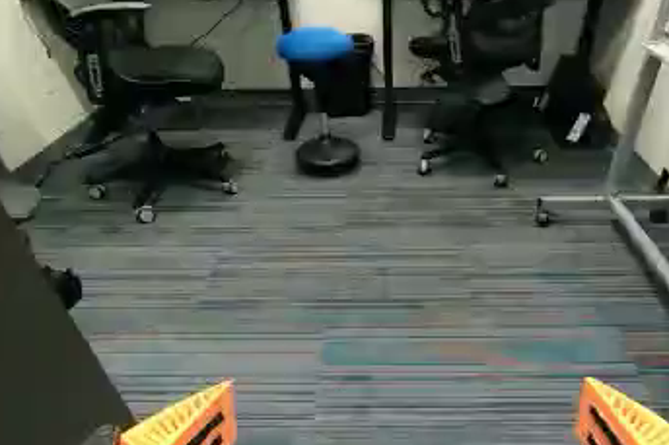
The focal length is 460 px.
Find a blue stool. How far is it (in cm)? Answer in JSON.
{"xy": [314, 49], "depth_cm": 180.2}
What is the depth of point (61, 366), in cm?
76.7
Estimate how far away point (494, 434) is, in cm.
114.4
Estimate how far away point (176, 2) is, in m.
2.58
